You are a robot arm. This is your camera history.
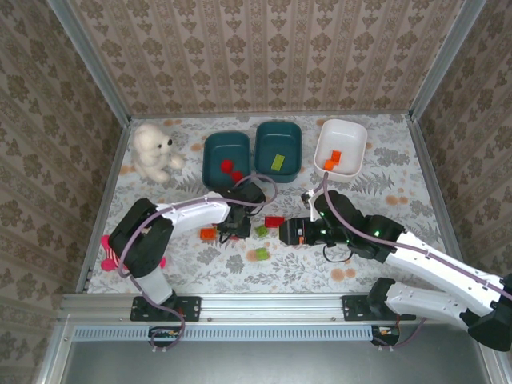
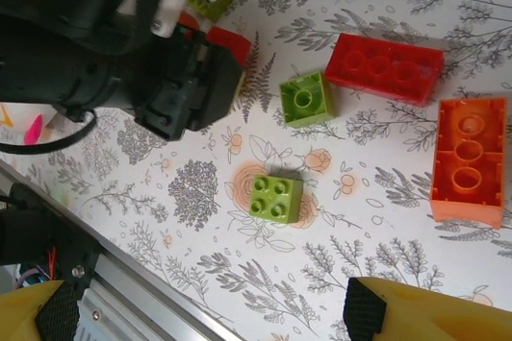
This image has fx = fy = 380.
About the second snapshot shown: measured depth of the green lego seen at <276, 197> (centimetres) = 27.0
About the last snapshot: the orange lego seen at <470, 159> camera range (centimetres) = 19.8
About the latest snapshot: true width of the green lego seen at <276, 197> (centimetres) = 3.7
